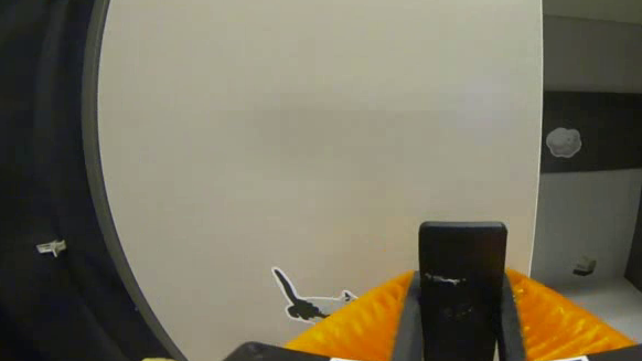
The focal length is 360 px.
**How far from the camera would you say point (478, 17) is? Tell me briefly.**
11.3 centimetres or so.

**Given point (481, 116) and point (235, 33), return the one closer to the camera. Answer in a sentence.**
I'd say point (481, 116).

**is point (517, 344) closer than 4 centimetres to the camera**
no

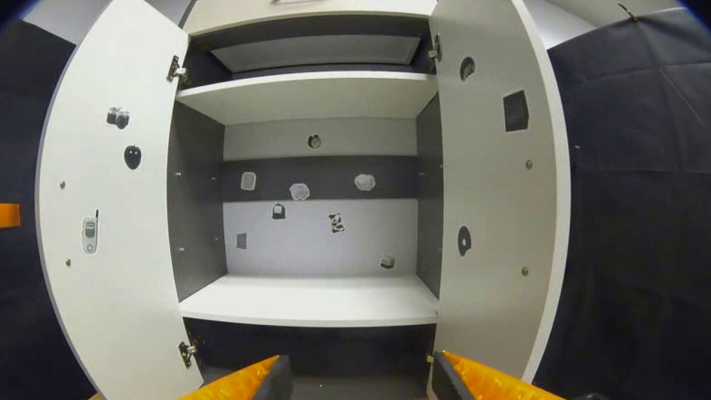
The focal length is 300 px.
**How far from the camera would you say point (264, 244) is? Tell me briefly.**
70.4 centimetres or so.

**Given point (557, 266) and point (266, 121), return the one closer to the camera. Answer in a sentence.**
I'd say point (557, 266).

**is point (336, 376) closer than 20 centimetres to the camera**
no

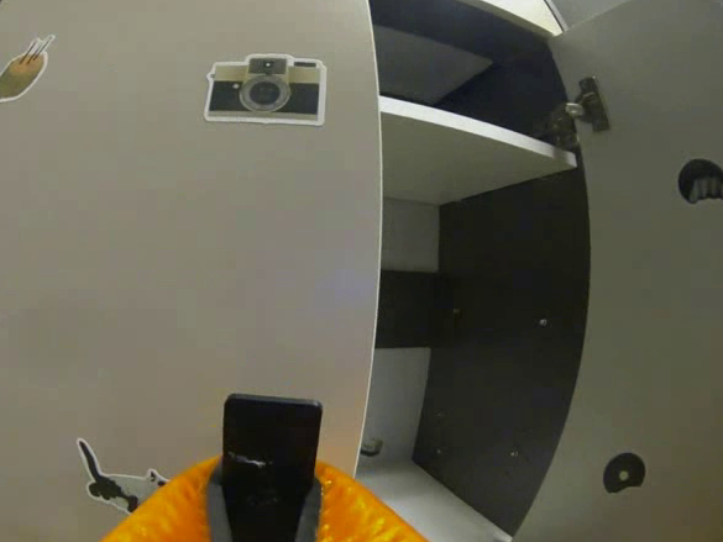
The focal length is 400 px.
**How far from the camera would you say point (408, 396) is? Tell me briefly.**
54.0 centimetres or so.

**Given point (278, 371) and point (451, 25), return the one closer to the camera. Answer in a sentence.**
I'd say point (278, 371).

**is point (313, 230) closer than 8.9 centimetres to the camera**
no

